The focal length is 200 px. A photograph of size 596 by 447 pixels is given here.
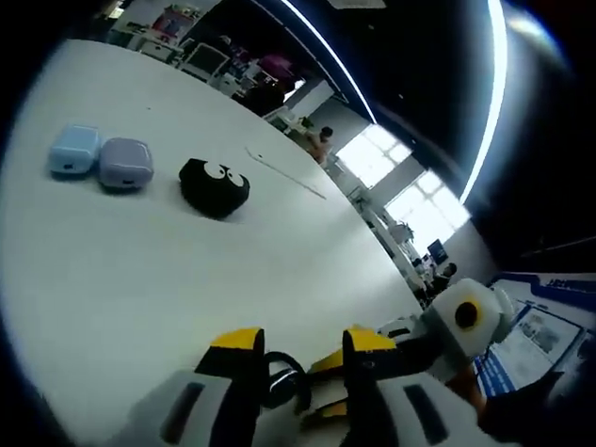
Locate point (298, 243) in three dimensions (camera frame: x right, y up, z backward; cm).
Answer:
(0.0, -2.6, -25.9)

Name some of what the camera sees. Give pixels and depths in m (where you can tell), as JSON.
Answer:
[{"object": "purple case", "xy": [123, 162]}, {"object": "black earbud", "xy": [280, 380], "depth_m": 0.098}, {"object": "blue case", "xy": [73, 149]}, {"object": "white table", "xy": [185, 271], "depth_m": 0.112}]

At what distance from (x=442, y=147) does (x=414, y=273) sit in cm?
297.8

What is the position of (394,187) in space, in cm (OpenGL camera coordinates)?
(239.8, 91.9, -448.6)

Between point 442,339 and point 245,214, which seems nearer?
point 442,339

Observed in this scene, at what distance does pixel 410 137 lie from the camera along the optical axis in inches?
157.87

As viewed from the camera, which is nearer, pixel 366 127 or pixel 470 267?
pixel 470 267

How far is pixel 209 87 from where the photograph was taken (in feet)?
2.006

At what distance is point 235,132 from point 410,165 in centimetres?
511.8

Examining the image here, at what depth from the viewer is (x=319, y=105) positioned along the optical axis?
5.850m

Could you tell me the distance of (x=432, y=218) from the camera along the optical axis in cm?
393.4

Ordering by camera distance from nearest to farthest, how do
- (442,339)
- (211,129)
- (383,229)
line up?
(442,339), (211,129), (383,229)

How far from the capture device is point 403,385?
1.76 inches

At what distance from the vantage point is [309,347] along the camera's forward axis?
0.140 metres

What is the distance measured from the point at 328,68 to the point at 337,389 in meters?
5.891

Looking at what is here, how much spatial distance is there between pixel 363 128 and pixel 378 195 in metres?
2.117

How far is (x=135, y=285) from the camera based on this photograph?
3.06 inches

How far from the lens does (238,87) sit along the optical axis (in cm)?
236.7
